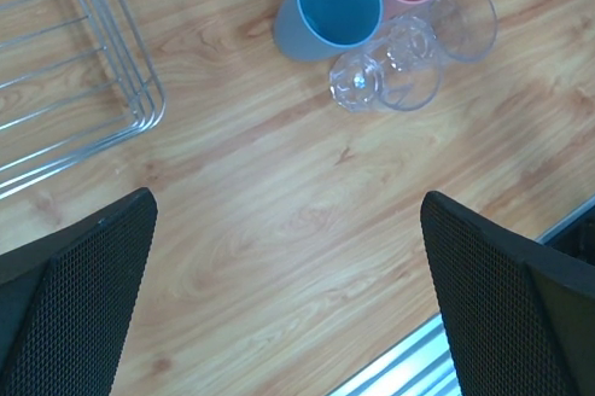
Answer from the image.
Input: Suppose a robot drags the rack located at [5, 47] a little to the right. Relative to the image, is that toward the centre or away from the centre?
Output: toward the centre
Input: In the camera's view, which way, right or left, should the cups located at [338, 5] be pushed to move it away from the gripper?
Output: right
